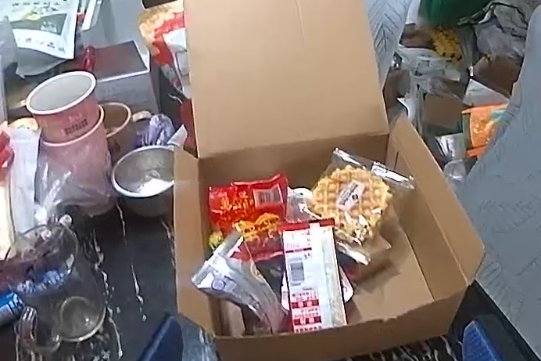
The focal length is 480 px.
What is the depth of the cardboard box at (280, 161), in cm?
51.5
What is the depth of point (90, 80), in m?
0.510
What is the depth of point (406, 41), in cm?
225.4
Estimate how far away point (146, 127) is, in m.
0.636
